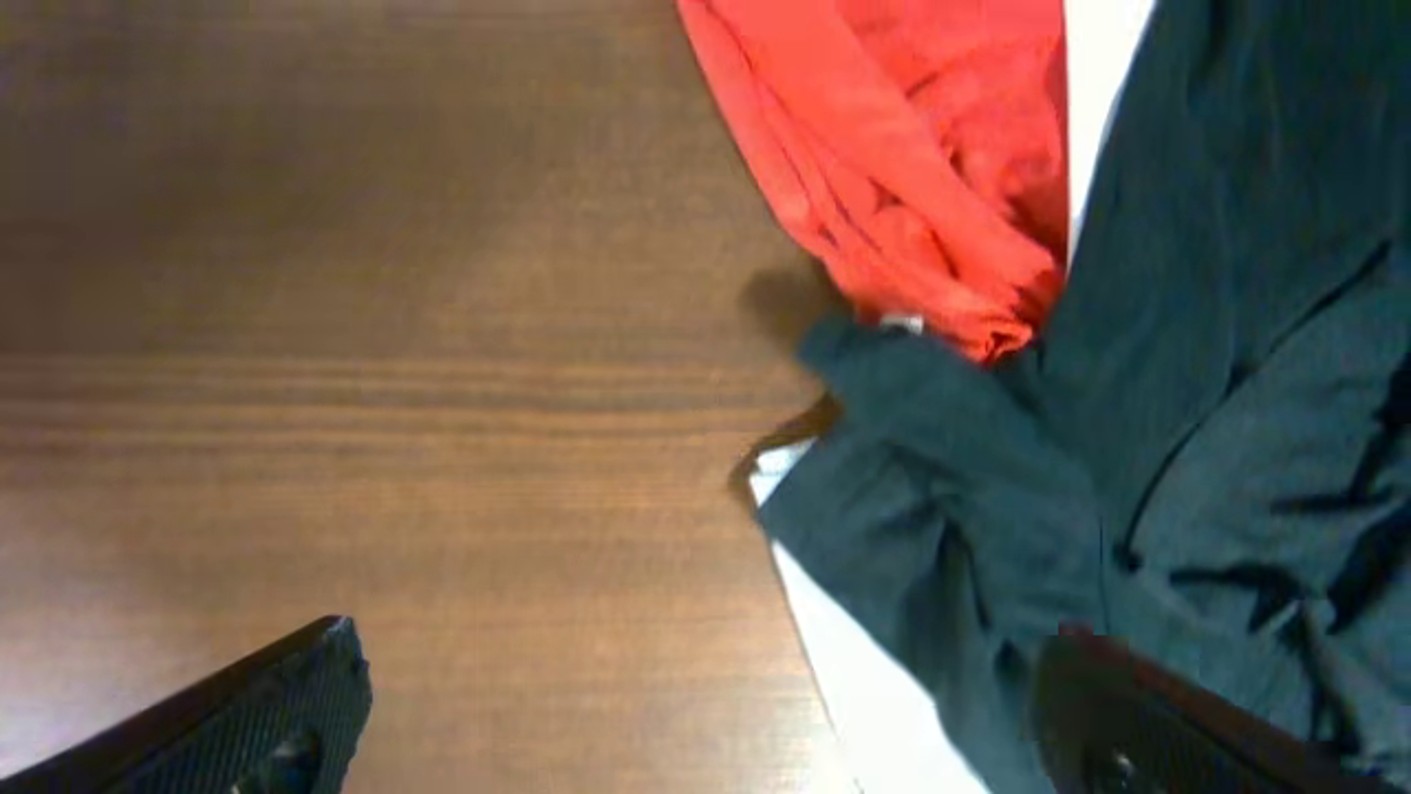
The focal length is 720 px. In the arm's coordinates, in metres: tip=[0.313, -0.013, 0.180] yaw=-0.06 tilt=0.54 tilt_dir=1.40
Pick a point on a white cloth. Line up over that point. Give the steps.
White cloth: pixel (882, 684)
Where the gripper would land: (670, 534)
Error right in the image ≈ 0.079 m
Error up in the image ≈ -0.054 m
Image right, in the arm's axes = (cos(yaw), sin(yaw)) = (cos(-0.06), sin(-0.06)) = (0.998, -0.060)
Image up, in the arm's axes = (-sin(yaw), cos(yaw)) = (0.060, 0.998)
Move = error right × image right + error up × image up = 0.079 × (0.998, -0.060) + (-0.054) × (0.060, 0.998) = (0.076, -0.059) m
Target = tip + move = (0.313, -0.013) + (0.076, -0.059) = (0.389, -0.072) m
Distance to move = √(0.076² + (-0.059)²) = 0.096 m
Lined up before moving (within 0.02 m)? 0.096 ≥ 0.02, so no
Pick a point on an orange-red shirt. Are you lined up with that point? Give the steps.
Orange-red shirt: pixel (905, 155)
Where the gripper would land: (670, 534)
Error right in the image ≈ 0.088 m
Error up in the image ≈ 0.144 m
Image right, in the arm's axes = (cos(yaw), sin(yaw)) = (cos(-0.06), sin(-0.06)) = (0.998, -0.060)
Image up, in the arm's axes = (-sin(yaw), cos(yaw)) = (0.060, 0.998)
Move = error right × image right + error up × image up = 0.088 × (0.998, -0.060) + 0.144 × (0.060, 0.998) = (0.096, 0.138) m
Target = tip + move = (0.313, -0.013) + (0.096, 0.138) = (0.409, 0.125) m
Distance to move = √(0.096² + 0.138²) = 0.168 m
Lined up (within 0.02 m)? 0.168 ≥ 0.02, so no
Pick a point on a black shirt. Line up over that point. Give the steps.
Black shirt: pixel (1193, 331)
Where the gripper would land: (670, 534)
Error right in the image ≈ 0.199 m
Error up in the image ≈ 0.078 m
Image right, in the arm's axes = (cos(yaw), sin(yaw)) = (cos(-0.06), sin(-0.06)) = (0.998, -0.060)
Image up, in the arm's axes = (-sin(yaw), cos(yaw)) = (0.060, 0.998)
Move = error right × image right + error up × image up = 0.199 × (0.998, -0.060) + 0.078 × (0.060, 0.998) = (0.203, 0.066) m
Target = tip + move = (0.313, -0.013) + (0.203, 0.066) = (0.516, 0.053) m
Distance to move = √(0.203² + 0.066²) = 0.213 m
Lined up before moving (within 0.02 m)? 0.213 ≥ 0.02, so no
